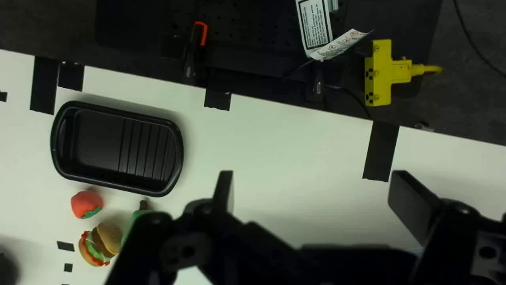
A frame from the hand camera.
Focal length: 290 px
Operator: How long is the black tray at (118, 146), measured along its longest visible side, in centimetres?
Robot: I'd say 25.6 cm.
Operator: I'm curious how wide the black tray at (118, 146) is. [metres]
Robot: It measures about 0.151 m.
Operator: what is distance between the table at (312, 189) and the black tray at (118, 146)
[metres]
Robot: ~0.395 m
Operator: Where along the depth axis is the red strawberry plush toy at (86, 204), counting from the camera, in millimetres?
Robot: The camera is 554 mm from the red strawberry plush toy at (86, 204).
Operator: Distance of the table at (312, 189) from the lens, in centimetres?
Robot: Close to 57.3 cm.
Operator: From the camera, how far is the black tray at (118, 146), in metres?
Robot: 0.577 m.
